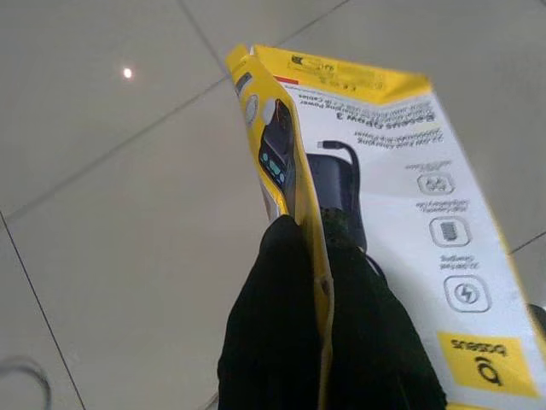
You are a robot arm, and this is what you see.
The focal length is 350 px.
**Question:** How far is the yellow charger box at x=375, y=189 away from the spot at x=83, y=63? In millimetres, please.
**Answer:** 915 millimetres

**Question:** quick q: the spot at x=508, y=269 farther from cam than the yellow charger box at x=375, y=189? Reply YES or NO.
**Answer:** NO

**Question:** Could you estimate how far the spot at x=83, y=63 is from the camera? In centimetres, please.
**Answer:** 82.8 centimetres

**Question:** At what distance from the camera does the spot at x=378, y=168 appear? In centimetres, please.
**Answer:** 14.0 centimetres

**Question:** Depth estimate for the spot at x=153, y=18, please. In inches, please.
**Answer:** 32.1 inches

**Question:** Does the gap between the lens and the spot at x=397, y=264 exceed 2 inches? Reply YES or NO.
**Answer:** YES

